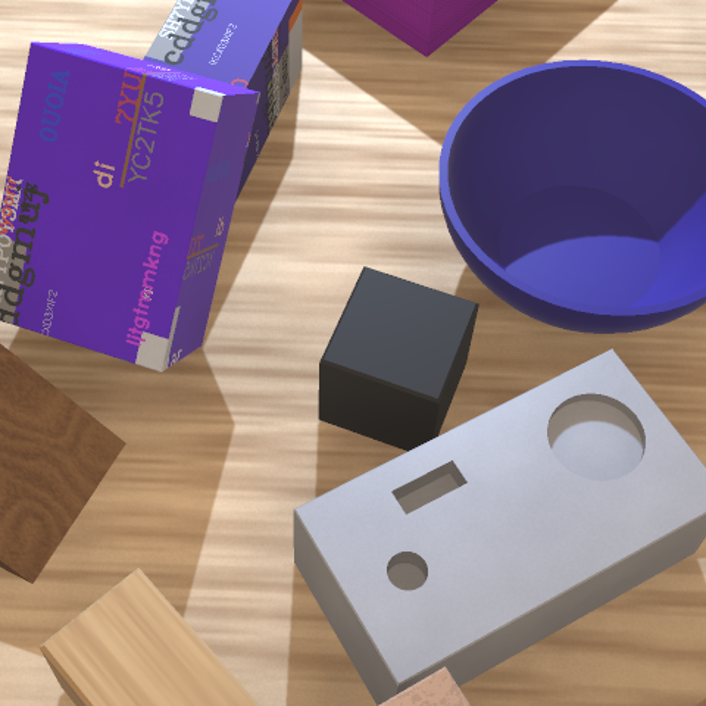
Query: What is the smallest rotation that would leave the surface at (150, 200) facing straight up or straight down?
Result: 46°
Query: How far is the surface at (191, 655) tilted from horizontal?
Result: 0°
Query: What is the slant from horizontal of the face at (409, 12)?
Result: 90°
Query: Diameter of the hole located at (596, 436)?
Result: 3 cm
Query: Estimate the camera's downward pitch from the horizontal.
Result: 59°
